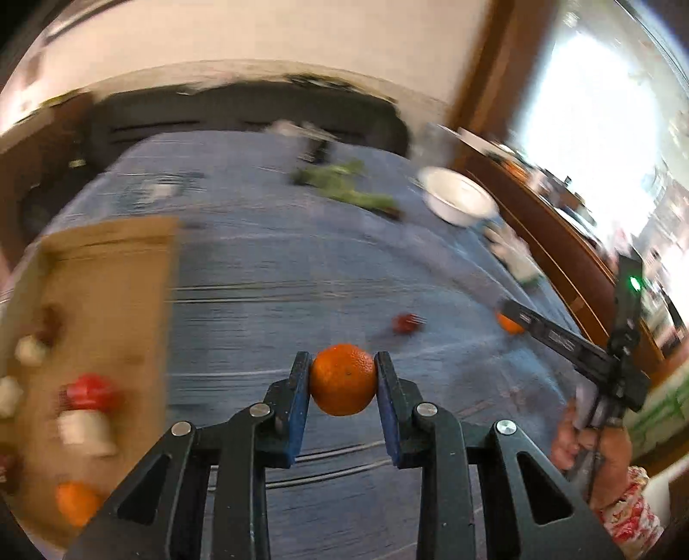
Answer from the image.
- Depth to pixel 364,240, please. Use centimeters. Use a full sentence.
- The depth of pixel 364,240 is 33.0 cm.
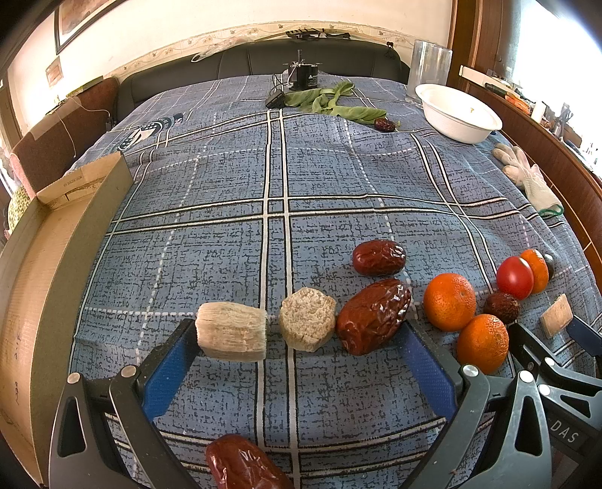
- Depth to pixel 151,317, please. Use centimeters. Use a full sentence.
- The depth of pixel 151,317 is 11.3 cm.
